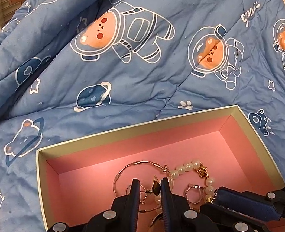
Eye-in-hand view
(1) Point (261, 80) is how far from the camera?
A) 16 centimeters
B) 11 centimeters
C) 35 centimeters
D) 24 centimeters
Solution: D
(2) Find the depth of the open box at pixel (136, 128).
A) 13 centimeters
B) 24 centimeters
Solution: A
(3) camera to the rumpled blue quilt at pixel (151, 66) distance pls
A) 9 centimeters
B) 27 centimeters
C) 19 centimeters
D) 13 centimeters
Solution: C
(4) Measure how far the open box at pixel (136, 128) and point (144, 50) are from each other.
A) 10 centimeters
B) 4 centimeters
C) 6 centimeters
D) 15 centimeters
Solution: A
(5) What distance separates point (144, 50) from the camera?
A) 36 centimeters
B) 18 centimeters
C) 9 centimeters
Solution: B
